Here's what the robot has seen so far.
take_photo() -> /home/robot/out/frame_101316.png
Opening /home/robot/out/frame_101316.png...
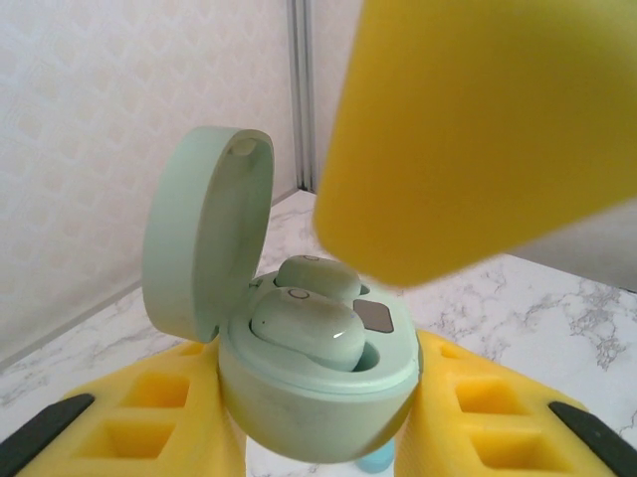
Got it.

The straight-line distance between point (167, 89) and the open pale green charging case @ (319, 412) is 62.0 centimetres.
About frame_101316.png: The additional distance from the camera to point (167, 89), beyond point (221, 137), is 51.5 centimetres.
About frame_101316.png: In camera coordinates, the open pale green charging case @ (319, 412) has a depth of 5.8 centimetres.
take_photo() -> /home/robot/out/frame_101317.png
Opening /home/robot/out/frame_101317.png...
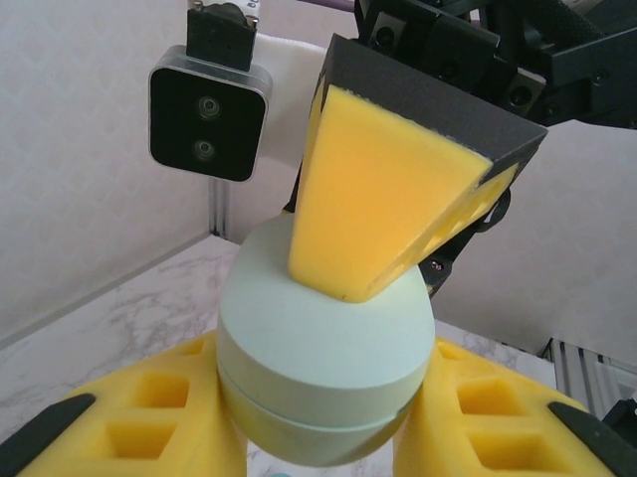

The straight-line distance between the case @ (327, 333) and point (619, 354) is 80.1 centimetres.
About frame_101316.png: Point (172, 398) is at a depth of 6.8 centimetres.
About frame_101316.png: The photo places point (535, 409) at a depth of 5.9 centimetres.
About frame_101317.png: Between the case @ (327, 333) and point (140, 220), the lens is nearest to the case @ (327, 333).
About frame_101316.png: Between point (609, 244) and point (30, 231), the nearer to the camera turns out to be point (30, 231).
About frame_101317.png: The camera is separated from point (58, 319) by 58.2 centimetres.
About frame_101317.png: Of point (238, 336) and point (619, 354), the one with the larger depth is point (619, 354).
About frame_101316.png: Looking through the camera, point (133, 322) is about 54.2 centimetres away.
